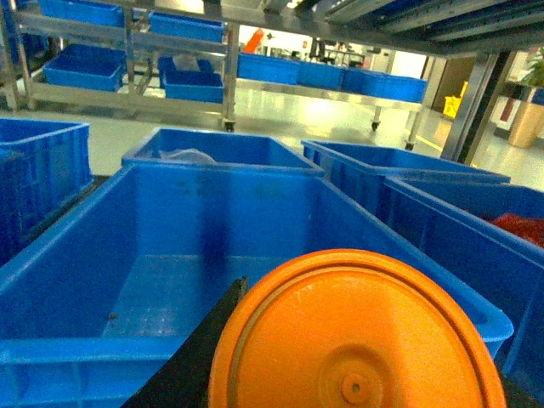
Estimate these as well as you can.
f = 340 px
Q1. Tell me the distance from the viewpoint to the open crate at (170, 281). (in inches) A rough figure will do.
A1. around 20 inches

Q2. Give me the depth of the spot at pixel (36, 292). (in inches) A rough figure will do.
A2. around 9 inches

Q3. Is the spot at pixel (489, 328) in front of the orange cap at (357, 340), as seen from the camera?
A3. no

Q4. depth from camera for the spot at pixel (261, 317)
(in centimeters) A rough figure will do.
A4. around 6 centimeters

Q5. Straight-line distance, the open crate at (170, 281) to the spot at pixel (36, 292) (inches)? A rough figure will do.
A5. around 11 inches

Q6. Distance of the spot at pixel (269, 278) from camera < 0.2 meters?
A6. yes

